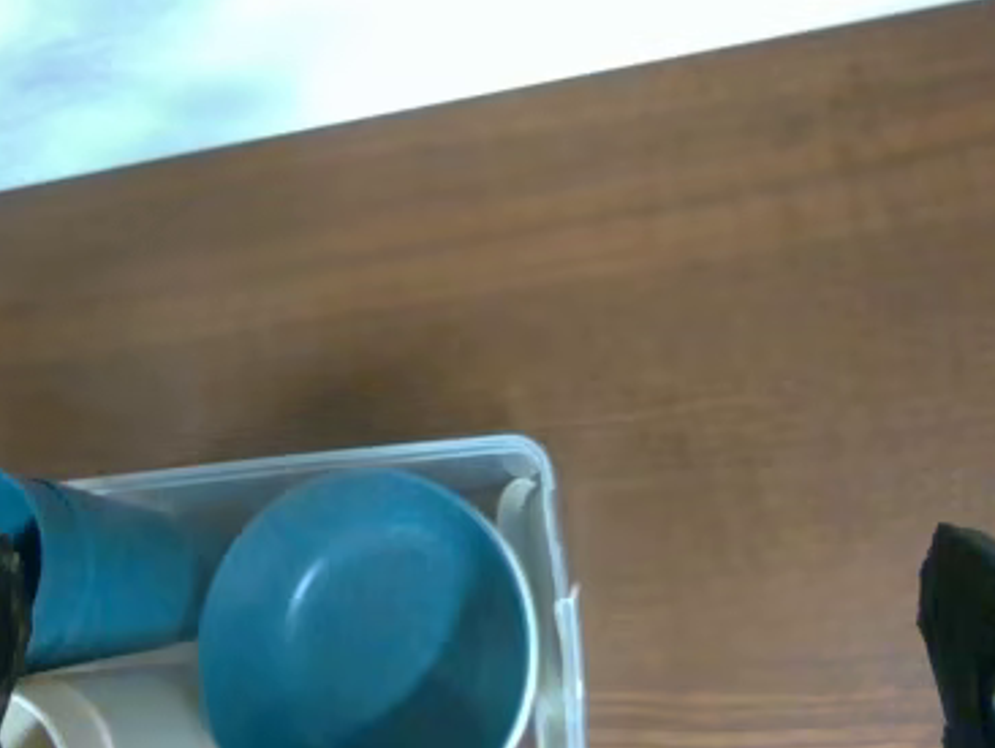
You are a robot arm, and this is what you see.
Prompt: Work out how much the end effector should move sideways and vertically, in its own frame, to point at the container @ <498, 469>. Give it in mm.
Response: Right: 22 mm / down: 212 mm

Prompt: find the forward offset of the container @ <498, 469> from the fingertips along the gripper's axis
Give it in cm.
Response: 29.2 cm

